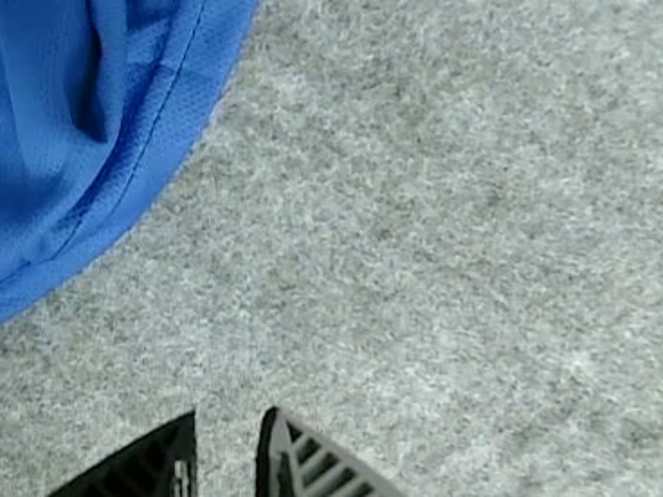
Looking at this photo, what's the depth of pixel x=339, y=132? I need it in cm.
18.0 cm.
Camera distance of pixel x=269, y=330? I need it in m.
0.187 m.
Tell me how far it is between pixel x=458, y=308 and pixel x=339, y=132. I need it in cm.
4.9 cm.
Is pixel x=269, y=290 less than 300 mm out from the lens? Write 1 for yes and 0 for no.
1
